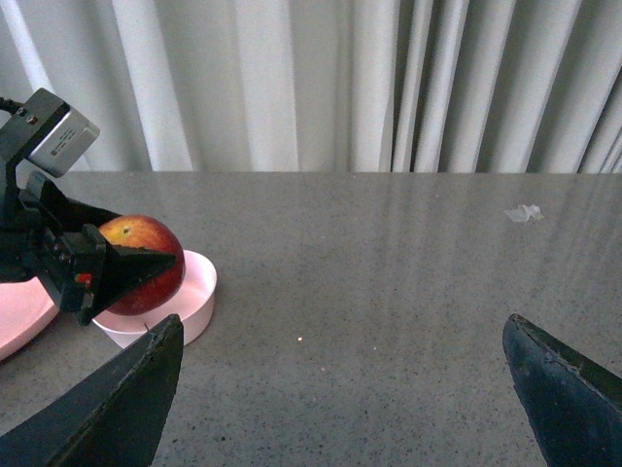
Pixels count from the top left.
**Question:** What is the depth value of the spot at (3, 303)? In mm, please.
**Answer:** 407 millimeters

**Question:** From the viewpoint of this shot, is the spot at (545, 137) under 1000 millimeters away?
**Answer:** Yes

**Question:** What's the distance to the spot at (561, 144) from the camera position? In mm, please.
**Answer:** 653 millimeters

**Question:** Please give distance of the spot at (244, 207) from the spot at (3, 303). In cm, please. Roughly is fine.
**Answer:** 31 centimeters

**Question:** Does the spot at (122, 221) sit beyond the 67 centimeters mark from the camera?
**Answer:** No

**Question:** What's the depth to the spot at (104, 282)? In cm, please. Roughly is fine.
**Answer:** 26 centimeters

